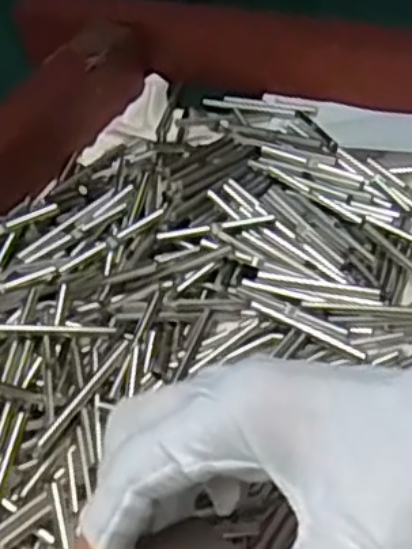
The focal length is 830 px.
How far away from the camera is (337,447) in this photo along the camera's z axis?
20.3 cm

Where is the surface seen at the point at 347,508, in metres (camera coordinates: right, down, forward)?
(0.034, 0.056, 0.195)

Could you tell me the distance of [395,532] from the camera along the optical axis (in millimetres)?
192

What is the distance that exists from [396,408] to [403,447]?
1.1 centimetres

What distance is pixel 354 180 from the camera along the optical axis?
1.287ft

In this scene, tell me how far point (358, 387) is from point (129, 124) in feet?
0.917

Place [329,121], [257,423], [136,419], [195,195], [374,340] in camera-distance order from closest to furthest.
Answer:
[257,423] < [136,419] < [374,340] < [195,195] < [329,121]

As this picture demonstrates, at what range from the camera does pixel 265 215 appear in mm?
372

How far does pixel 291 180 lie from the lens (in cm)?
39.5

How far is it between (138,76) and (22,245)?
137mm

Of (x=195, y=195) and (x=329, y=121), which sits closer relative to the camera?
(x=195, y=195)

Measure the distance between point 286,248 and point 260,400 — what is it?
161 mm

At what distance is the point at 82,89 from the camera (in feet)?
1.455

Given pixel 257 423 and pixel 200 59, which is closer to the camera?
pixel 257 423

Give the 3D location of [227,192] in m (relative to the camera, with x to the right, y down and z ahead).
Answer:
(0.010, -0.038, 0.383)

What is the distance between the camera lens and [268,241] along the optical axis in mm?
366

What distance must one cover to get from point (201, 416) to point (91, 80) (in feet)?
0.895

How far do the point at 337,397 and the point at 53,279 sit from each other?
0.194 m

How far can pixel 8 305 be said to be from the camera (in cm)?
36.1

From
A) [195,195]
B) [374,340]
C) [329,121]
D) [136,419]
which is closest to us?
[136,419]

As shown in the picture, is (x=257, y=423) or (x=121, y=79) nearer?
(x=257, y=423)

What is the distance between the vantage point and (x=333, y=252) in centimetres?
36.5

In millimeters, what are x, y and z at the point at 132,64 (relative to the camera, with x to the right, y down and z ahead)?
(-40, -116, 470)
